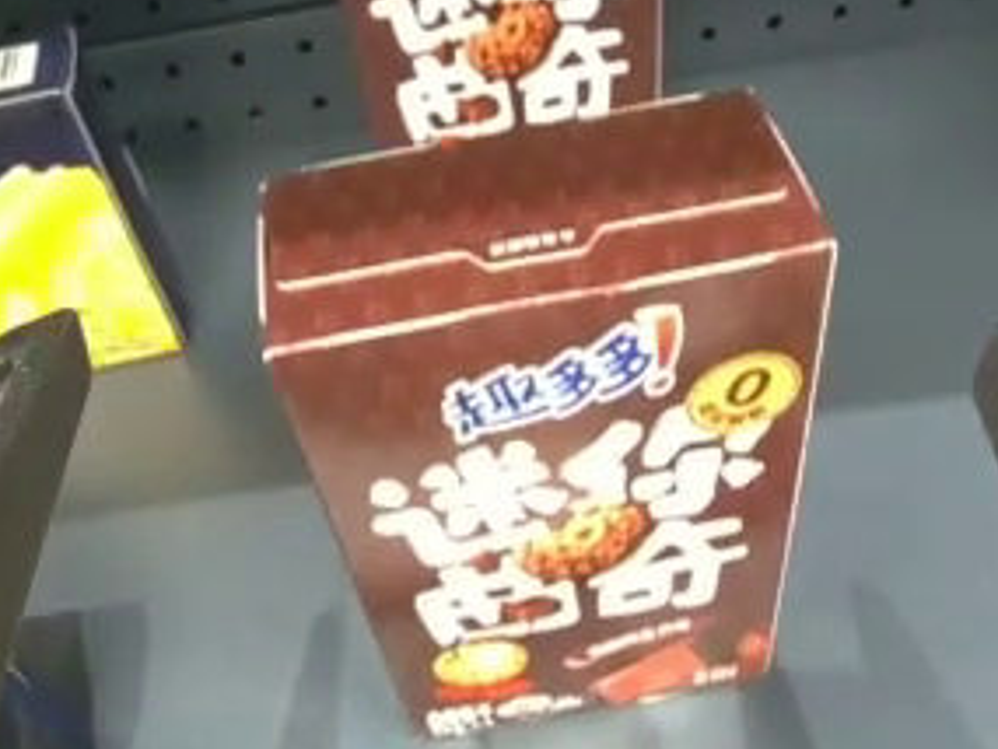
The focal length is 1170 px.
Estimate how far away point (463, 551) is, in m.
0.220
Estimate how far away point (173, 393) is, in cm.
37.6
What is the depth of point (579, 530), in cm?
22.1
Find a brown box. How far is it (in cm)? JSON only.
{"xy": [548, 288], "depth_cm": 17.3}
